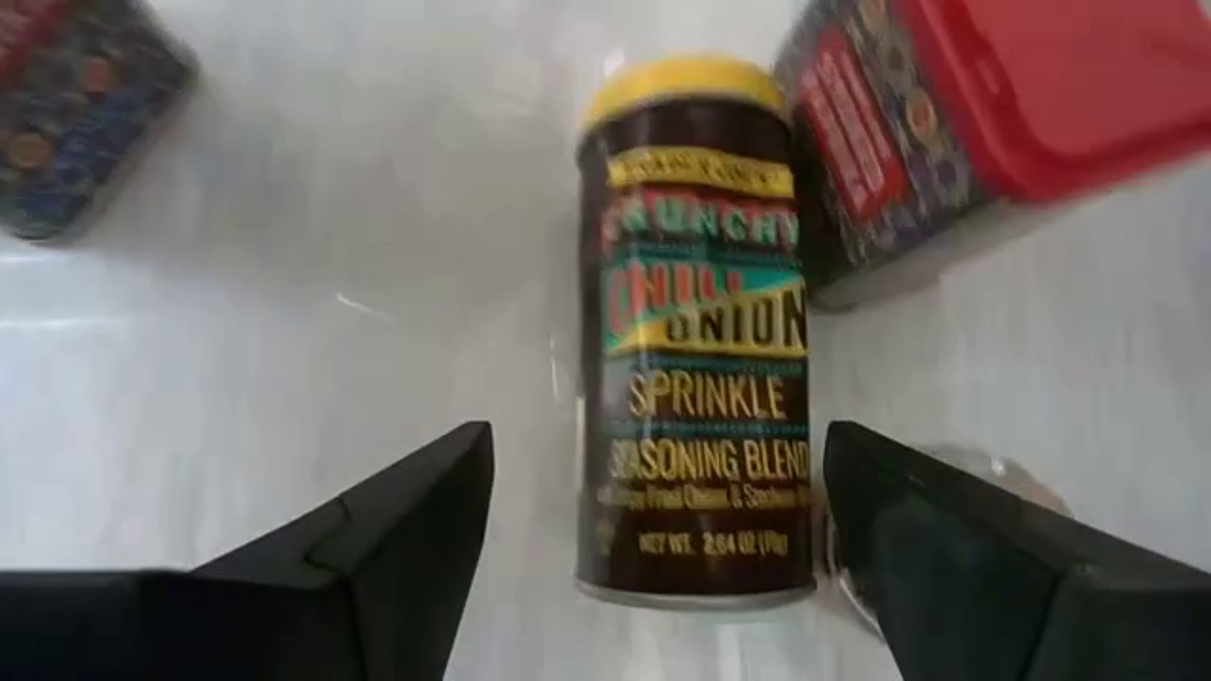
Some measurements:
Seen from the camera, the yellow-lidded seasoning jar lies at a depth of 11.2 cm.
Seen from the camera, the red paprika tin lies at a depth of 9.7 cm.
In the real world, the longest dimension of the yellow-lidded seasoning jar is about 10.3 cm.
The span of the yellow-lidded seasoning jar from edge to edge is 4.4 cm.
